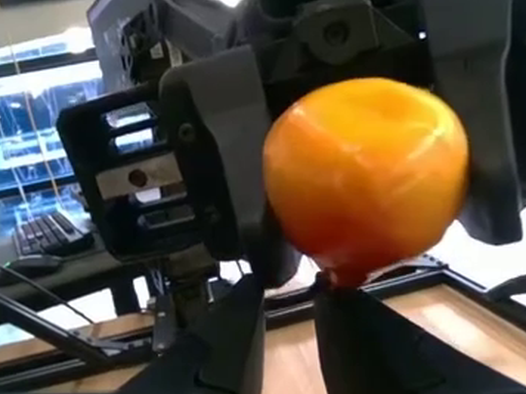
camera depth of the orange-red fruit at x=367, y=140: 0.063 metres.
